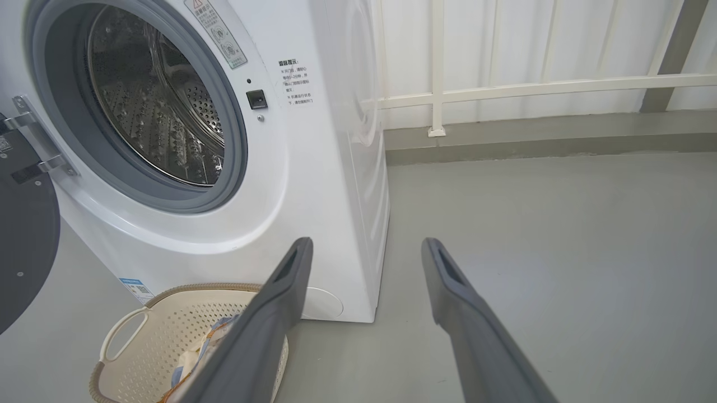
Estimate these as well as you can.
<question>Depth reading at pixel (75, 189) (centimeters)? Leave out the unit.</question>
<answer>46.6</answer>
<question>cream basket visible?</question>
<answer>Yep</answer>
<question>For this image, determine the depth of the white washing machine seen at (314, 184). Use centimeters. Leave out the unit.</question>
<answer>36.1</answer>
